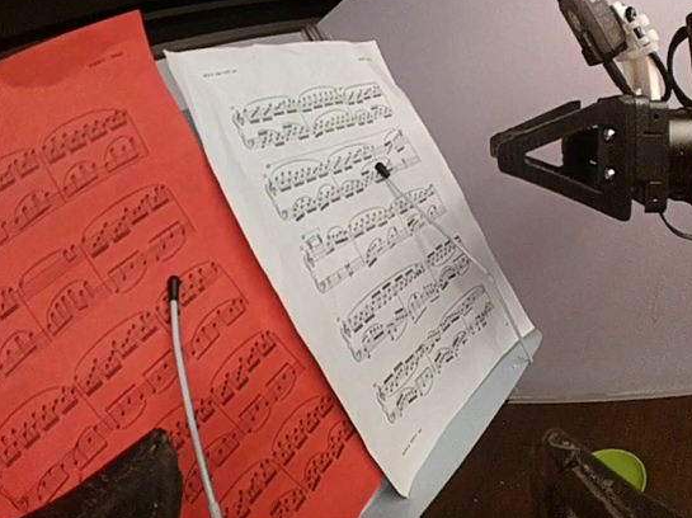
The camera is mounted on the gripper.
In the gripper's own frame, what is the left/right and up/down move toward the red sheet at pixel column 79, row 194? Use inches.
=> left: 5 inches, up: 1 inch
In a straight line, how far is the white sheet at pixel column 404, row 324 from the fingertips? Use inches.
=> around 7 inches
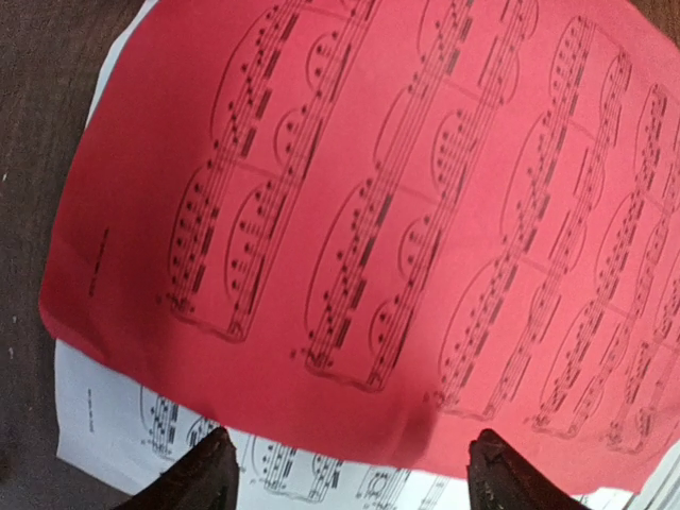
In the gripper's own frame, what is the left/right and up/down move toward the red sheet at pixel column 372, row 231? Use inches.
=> right: 0 inches, up: 2 inches
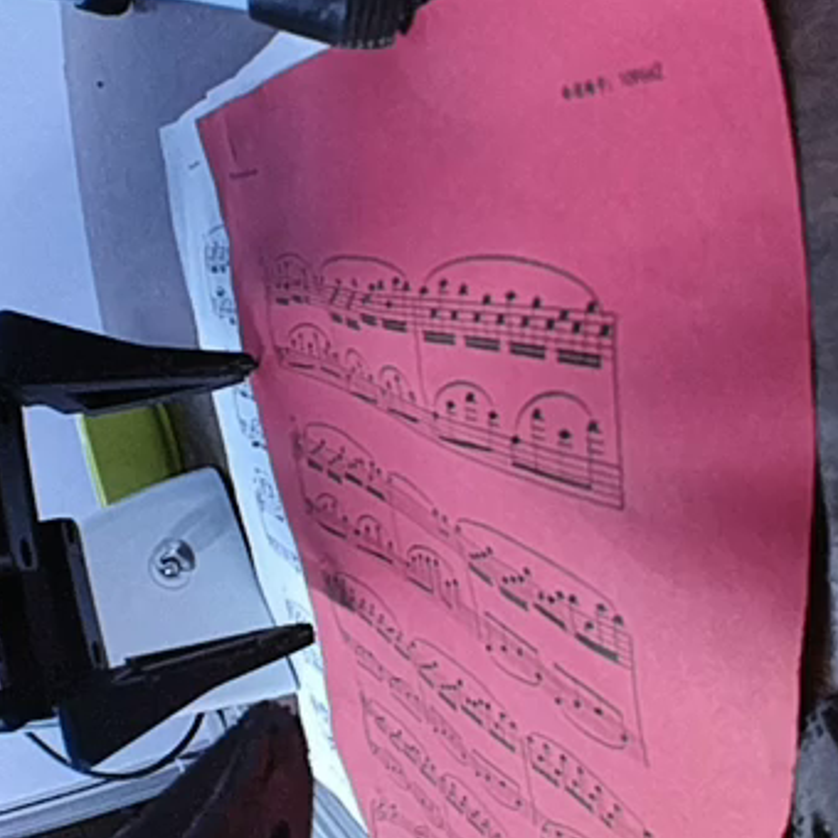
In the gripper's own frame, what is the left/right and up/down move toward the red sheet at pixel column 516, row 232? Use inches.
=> left: 0 inches, up: 2 inches
